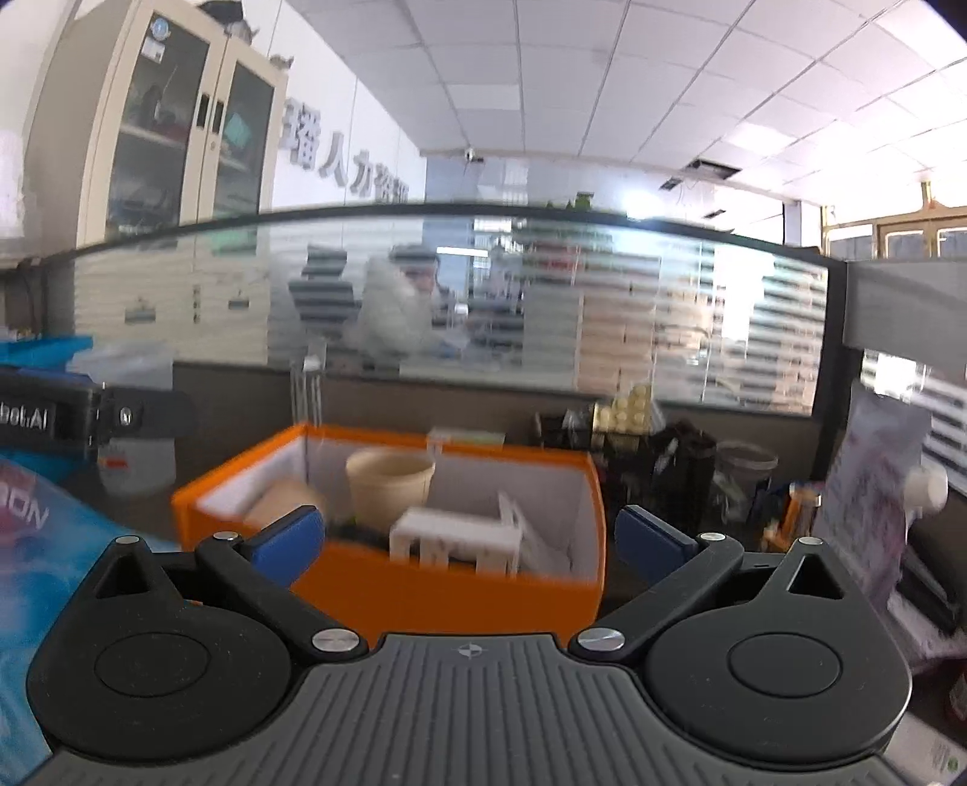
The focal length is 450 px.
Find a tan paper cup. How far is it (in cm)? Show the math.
Position in the image: (387, 481)
Endpoints: (349, 484), (426, 497)
Span in the image = √((426 − 349)² + (497 − 484)²) = 78 px
Real span ≈ 6.3 cm
Depth = focal length × real span / span in the image = 450 × 6.3 / 78 = 36.3 cm
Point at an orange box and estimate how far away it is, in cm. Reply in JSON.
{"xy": [378, 596], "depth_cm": 22.5}
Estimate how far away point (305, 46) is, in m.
1.883
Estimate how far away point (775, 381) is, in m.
0.481
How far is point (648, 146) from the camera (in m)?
3.666
